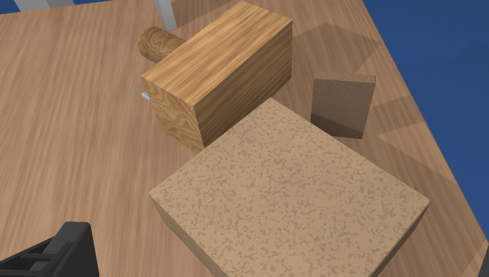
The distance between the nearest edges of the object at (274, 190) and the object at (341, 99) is 2 centimetres.
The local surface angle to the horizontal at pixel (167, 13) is 90 deg.
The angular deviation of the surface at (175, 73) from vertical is 90 deg.
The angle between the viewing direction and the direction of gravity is 39 deg.
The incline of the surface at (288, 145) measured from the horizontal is 0 deg.
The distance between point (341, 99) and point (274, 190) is 10 centimetres.
